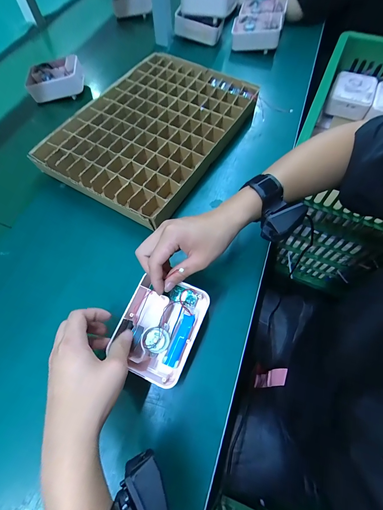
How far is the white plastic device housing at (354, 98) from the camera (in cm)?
62.0
